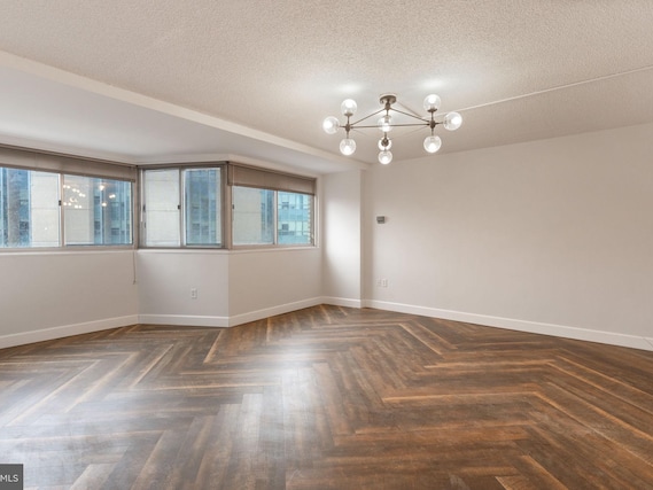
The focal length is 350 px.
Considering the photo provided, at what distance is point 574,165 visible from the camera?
405 centimetres

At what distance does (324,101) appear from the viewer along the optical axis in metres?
2.92

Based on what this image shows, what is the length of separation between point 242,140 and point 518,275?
364cm

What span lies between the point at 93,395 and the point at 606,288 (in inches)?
194

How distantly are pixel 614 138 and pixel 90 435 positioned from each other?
524 centimetres

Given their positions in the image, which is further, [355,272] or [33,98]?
[355,272]

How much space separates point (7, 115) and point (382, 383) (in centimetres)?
385

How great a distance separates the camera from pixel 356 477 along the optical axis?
173 centimetres

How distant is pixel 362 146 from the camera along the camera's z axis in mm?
4411

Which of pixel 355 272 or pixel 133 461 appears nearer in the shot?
pixel 133 461

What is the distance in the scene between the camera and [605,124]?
3.68 metres

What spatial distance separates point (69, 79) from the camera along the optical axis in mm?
2305

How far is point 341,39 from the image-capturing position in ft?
6.60

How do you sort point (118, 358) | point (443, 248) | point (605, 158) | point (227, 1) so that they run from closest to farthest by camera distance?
point (227, 1) < point (118, 358) < point (605, 158) < point (443, 248)

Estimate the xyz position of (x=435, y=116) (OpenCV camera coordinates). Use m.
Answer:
(0.99, -1.18, 3.29)

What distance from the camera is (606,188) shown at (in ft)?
12.8

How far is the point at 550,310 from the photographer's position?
425 cm

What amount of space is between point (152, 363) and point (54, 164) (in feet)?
8.44

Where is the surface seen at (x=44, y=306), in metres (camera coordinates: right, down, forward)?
(-3.12, 0.69, 3.77)

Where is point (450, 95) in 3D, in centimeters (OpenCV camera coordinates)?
(98, -118, 285)

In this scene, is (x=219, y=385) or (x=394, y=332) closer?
(x=219, y=385)

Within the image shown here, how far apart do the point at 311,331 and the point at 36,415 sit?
267 cm

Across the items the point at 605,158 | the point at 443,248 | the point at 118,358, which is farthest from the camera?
the point at 443,248
